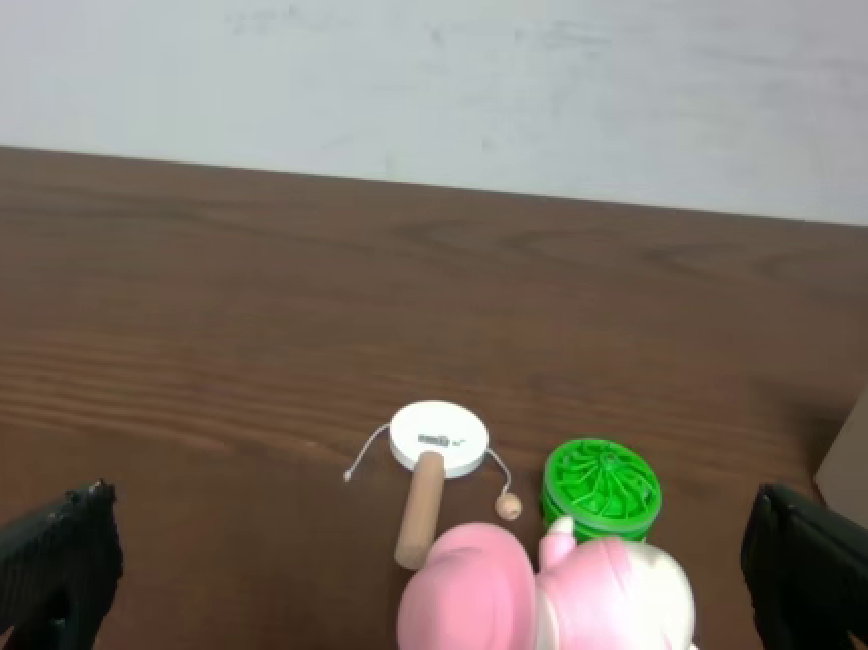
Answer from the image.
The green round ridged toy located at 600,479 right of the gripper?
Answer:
yep
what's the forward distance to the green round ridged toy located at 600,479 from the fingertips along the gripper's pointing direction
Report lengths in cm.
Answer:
15 cm
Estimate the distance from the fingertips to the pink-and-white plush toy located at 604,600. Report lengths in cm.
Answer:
16 cm
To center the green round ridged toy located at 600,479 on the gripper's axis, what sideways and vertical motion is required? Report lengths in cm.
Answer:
right: 8 cm, down: 13 cm
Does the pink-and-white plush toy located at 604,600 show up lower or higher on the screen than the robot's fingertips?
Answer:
lower
